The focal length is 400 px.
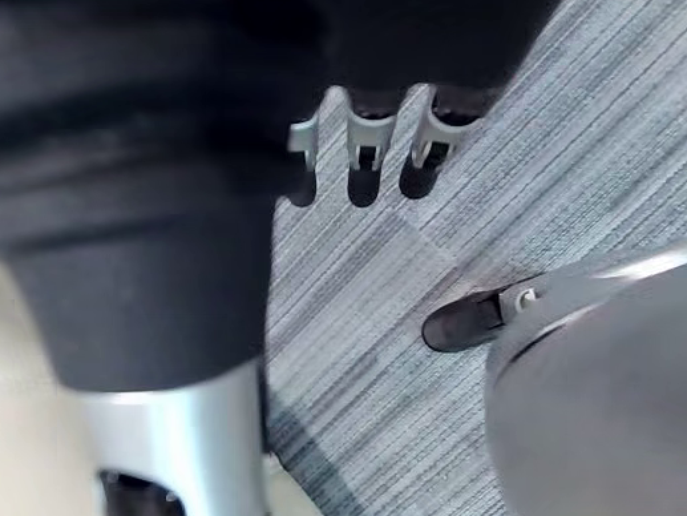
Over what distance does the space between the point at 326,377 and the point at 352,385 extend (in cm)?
4.3

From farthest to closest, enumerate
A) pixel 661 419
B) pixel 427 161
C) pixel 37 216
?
pixel 427 161
pixel 661 419
pixel 37 216

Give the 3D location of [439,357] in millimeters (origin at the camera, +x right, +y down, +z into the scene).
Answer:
(134, 142, 583)

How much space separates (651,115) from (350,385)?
0.537m

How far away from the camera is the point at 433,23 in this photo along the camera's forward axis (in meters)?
0.076

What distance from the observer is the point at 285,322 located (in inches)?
25.66

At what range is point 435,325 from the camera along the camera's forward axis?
571 mm

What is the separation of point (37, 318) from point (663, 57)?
753mm

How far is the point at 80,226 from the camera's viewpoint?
45 millimetres

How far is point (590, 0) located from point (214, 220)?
0.761 meters

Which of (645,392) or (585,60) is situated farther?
(585,60)

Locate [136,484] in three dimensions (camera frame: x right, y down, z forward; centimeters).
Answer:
(-3.1, 3.4, 5.4)

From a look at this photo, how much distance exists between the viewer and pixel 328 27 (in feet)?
0.212

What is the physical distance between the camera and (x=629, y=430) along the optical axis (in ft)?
0.460

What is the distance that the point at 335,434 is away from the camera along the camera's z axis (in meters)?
0.595

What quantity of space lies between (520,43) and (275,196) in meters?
0.061

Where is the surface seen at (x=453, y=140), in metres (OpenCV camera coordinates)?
(0.043, -0.047, 0.174)

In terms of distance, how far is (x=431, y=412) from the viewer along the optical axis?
1.870ft

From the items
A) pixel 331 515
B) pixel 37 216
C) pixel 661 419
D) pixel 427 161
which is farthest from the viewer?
pixel 331 515

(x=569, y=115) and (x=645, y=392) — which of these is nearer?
(x=645, y=392)

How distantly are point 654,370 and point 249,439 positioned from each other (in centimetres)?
14.8

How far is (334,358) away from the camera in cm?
61.9
